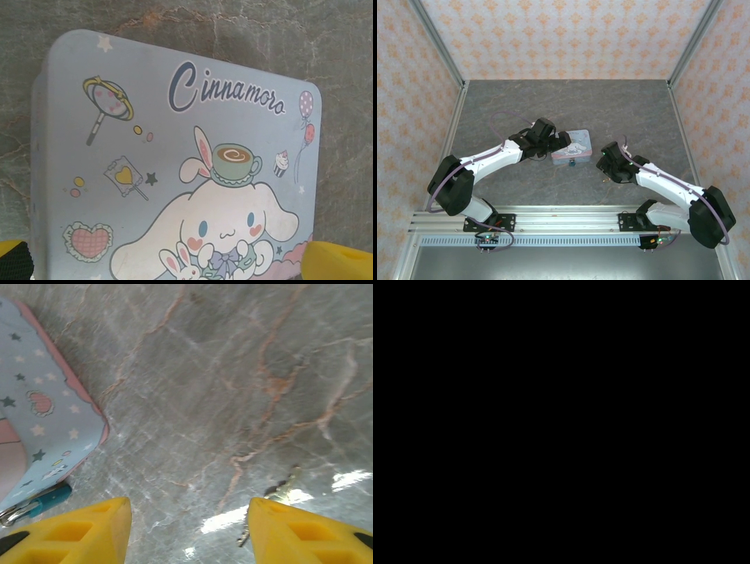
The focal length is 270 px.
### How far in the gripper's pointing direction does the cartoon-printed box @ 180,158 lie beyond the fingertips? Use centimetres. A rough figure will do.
4 centimeters

